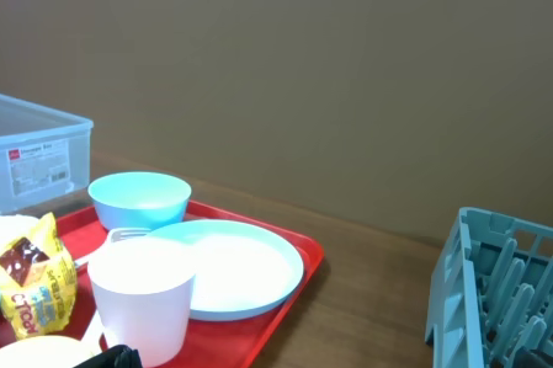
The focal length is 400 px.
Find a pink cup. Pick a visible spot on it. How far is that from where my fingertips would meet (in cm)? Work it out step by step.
Where the fingertips would meet: at (326, 367), depth ~ 9.5 cm
Pink cup: at (141, 302), depth ~ 27.2 cm
Forward = object depth - fingertip depth = 27.2 - 9.5 = 17.7 cm
Right of the fingertips ~ -12.7 cm
Down from the fingertips ~ 2.1 cm
Total distance = sqrt(forward**2 + right**2 + down**2) = sqrt(17.7**2 + (-12.7)**2 + 2.1**2) = 21.9 cm
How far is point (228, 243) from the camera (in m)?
0.505
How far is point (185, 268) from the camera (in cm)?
30.6
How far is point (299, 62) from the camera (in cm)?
57.7
